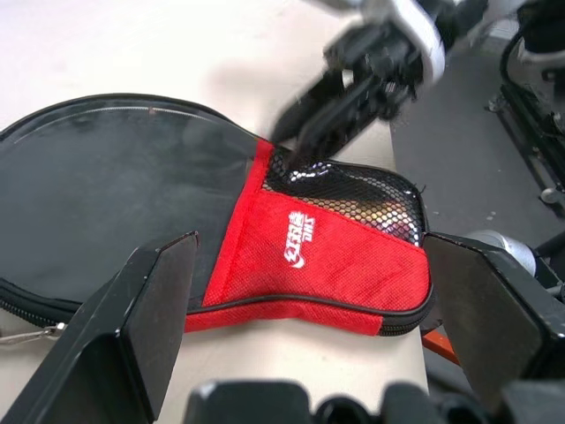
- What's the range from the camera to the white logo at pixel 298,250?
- About 20.9 centimeters
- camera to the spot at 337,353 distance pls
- About 18.4 centimeters
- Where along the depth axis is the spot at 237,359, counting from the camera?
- About 17.3 centimeters
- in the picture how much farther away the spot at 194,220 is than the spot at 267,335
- About 3.5 centimeters
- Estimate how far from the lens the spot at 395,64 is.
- About 20.0 centimeters
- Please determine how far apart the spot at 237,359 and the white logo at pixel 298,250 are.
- About 7.0 centimeters
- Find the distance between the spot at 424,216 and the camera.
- About 23.6 centimeters
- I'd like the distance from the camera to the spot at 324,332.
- About 18.9 centimeters
